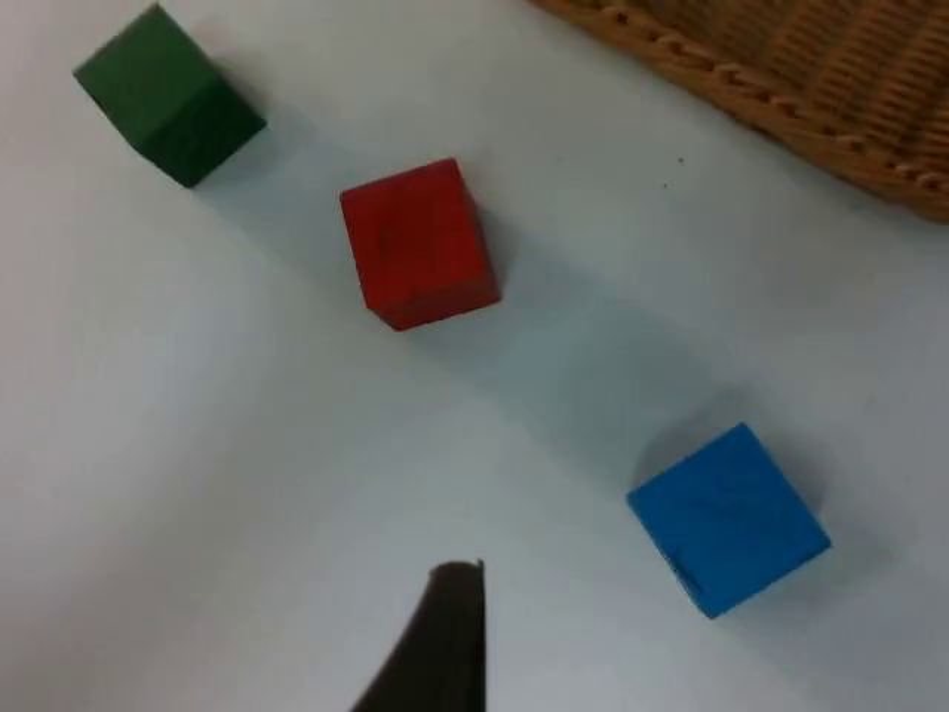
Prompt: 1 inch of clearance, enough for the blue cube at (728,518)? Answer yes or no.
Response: no

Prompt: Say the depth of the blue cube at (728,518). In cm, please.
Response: 30.9

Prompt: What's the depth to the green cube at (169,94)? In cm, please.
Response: 37.2

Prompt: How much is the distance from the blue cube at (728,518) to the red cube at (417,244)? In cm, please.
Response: 15.1

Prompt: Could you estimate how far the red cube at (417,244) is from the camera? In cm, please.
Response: 34.3

